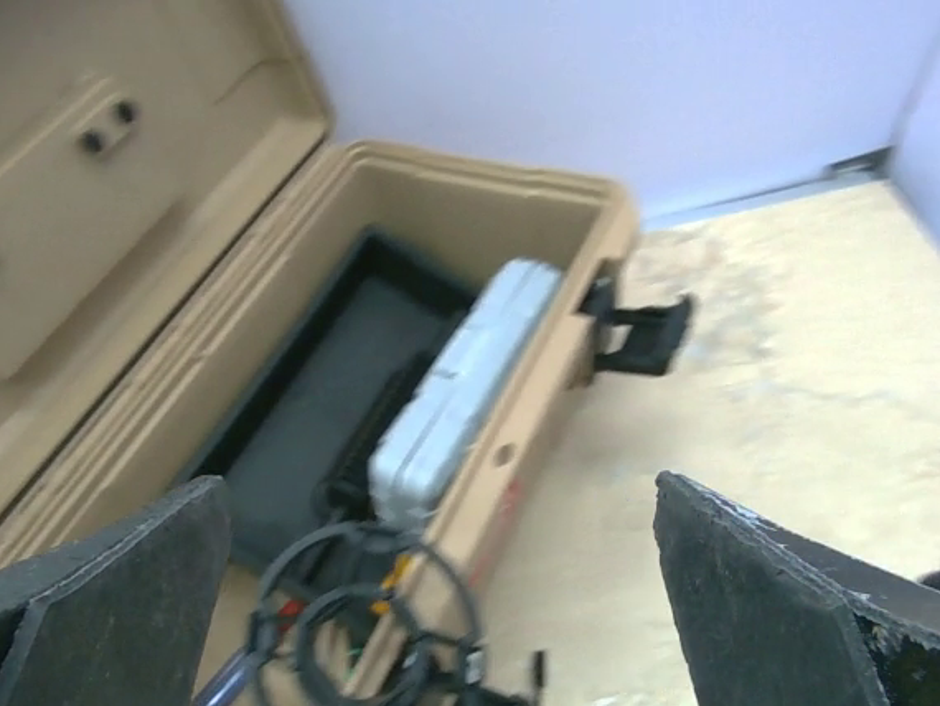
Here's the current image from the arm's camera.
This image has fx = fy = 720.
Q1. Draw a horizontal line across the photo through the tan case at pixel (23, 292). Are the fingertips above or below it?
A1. below

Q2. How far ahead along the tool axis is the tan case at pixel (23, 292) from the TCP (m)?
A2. 0.238 meters

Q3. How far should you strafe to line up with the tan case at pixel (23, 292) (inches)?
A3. 9.2 inches to the left

